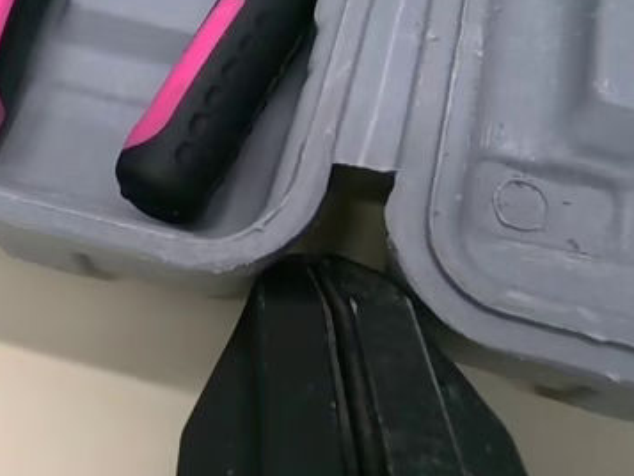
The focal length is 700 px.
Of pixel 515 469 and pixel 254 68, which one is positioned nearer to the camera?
pixel 515 469

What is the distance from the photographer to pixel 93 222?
77 millimetres

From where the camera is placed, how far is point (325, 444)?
2.36 inches

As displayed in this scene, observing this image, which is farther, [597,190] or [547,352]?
[597,190]

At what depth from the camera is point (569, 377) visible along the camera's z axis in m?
0.079

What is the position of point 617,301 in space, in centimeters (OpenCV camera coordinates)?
(3.3, 0.7, 8.0)

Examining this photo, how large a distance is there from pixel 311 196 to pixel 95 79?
1.72 inches

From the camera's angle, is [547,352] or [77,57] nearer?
[547,352]

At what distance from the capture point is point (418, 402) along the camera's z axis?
0.217 feet

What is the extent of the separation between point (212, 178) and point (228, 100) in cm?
1.0

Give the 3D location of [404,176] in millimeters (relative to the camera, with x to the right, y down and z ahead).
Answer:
(10, -7, 82)

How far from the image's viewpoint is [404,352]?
0.073 m

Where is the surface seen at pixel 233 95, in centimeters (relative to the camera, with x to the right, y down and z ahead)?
(-1.1, -1.8, 8.9)

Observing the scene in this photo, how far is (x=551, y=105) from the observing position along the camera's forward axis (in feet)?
0.344

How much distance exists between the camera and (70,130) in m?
0.099

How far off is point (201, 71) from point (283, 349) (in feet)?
0.123

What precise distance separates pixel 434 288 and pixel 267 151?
32 mm

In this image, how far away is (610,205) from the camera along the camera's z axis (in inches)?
3.99

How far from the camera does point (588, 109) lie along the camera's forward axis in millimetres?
103

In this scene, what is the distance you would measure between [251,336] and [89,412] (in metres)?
0.029
